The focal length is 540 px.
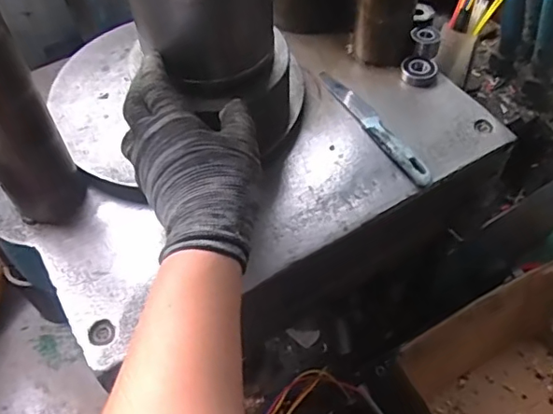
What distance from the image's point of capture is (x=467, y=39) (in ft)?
2.150

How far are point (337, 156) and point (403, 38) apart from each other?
17.0 cm

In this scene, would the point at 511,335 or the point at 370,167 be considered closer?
the point at 370,167

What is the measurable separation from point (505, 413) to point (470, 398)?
0.053 meters

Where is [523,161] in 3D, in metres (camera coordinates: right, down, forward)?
(0.335, -0.061, 0.732)

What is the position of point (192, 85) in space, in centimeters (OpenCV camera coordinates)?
(-7.1, -10.4, 46.2)

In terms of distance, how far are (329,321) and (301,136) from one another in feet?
1.252

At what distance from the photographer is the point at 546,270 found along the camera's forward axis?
80.7cm

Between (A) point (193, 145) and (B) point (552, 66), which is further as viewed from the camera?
(B) point (552, 66)

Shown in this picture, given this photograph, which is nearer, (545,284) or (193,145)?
(193,145)

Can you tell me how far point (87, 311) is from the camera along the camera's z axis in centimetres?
44.5

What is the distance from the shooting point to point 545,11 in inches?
24.50

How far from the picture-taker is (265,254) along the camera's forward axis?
0.479m

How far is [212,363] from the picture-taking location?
31.1 cm

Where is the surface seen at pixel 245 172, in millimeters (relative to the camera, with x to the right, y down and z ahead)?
(-22, -24, 385)

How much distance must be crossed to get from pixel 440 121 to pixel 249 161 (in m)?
0.272

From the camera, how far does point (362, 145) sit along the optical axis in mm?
551

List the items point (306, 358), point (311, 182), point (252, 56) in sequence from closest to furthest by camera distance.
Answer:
point (252, 56)
point (311, 182)
point (306, 358)

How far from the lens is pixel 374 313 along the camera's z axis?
0.854m

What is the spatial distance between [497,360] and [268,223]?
55.8cm

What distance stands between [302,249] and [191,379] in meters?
0.201

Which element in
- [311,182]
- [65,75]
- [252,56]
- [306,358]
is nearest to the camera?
[252,56]

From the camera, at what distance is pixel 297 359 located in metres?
0.803
